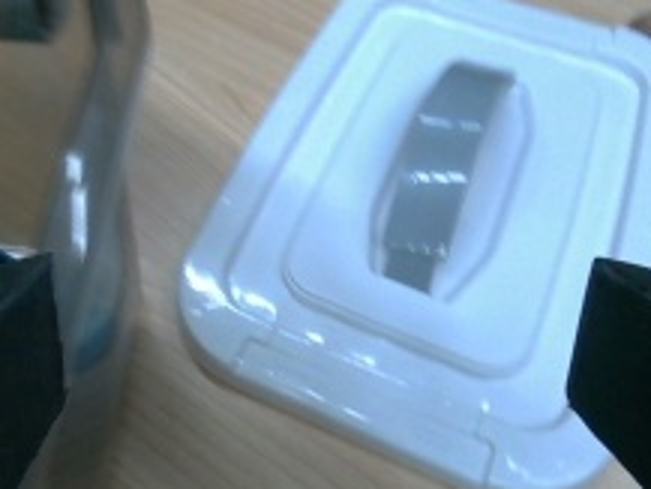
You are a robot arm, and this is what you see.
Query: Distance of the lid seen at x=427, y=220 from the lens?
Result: 24 cm.
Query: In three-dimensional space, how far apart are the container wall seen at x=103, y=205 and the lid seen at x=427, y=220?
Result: 14 cm.
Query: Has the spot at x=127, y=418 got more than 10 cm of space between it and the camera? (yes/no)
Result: Yes.
